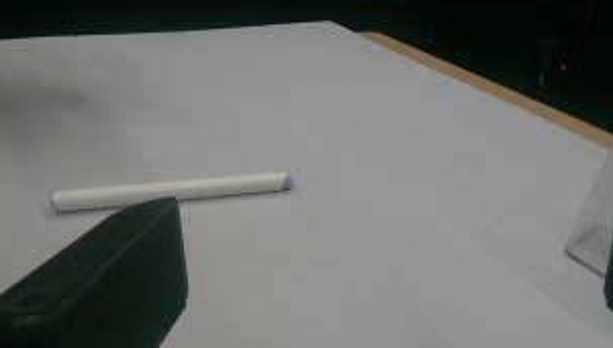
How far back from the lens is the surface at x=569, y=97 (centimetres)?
About 194.2 centimetres.
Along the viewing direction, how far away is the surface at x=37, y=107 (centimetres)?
About 39.9 centimetres.
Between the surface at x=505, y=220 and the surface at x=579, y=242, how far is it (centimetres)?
About 5.1 centimetres.
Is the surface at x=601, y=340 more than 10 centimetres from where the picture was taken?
Yes.
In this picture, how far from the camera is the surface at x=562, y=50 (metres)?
About 1.959 metres.
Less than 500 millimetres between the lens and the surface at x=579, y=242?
Yes.
